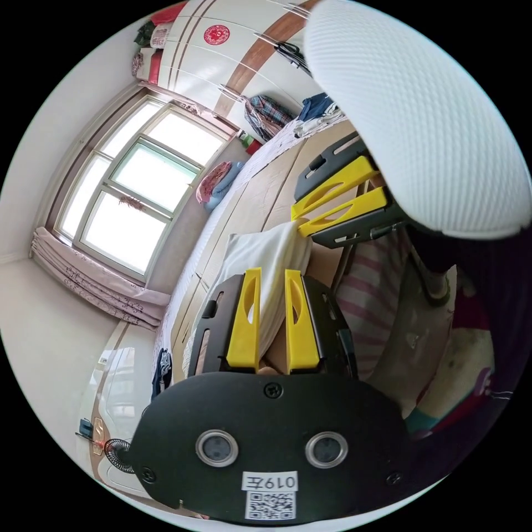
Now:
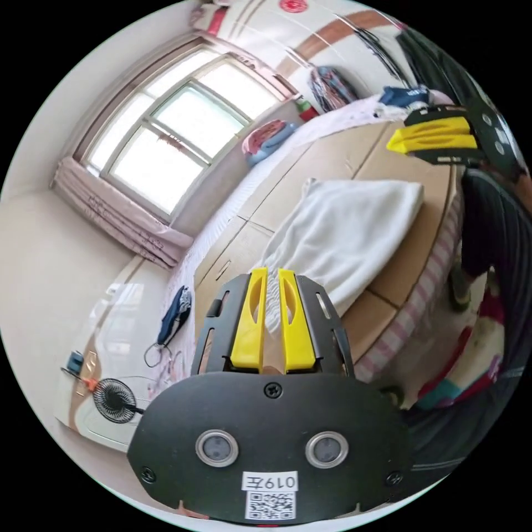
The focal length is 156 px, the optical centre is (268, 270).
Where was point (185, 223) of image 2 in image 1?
[159, 280]
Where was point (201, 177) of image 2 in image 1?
[166, 232]
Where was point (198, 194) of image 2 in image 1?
[165, 250]
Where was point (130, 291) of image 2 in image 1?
[122, 355]
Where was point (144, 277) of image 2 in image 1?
[132, 341]
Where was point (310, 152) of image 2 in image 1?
[244, 195]
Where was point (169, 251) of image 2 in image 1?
[150, 311]
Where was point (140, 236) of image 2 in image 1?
[120, 302]
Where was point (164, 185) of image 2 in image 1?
[133, 247]
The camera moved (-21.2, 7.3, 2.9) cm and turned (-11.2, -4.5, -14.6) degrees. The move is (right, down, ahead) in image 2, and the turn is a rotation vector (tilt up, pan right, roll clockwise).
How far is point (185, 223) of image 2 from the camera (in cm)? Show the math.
Match in image 1: (159, 280)
Lens distortion: too large to triangulate
Depth ≈ 245.9 cm
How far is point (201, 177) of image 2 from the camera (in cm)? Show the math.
Match in image 1: (166, 232)
Lens distortion: too large to triangulate
Depth ≈ 231.4 cm
